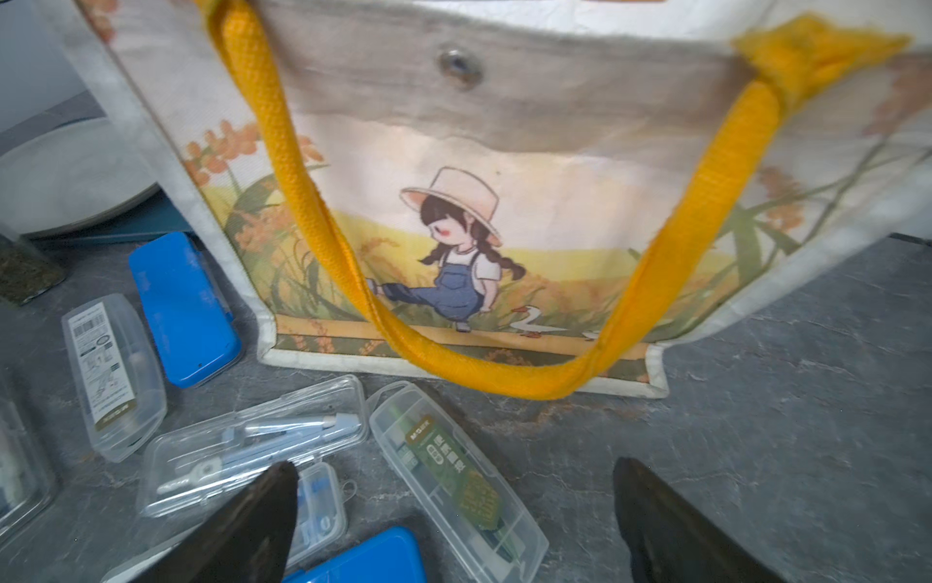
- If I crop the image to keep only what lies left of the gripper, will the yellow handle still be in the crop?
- No.
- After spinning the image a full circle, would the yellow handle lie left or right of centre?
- Right.
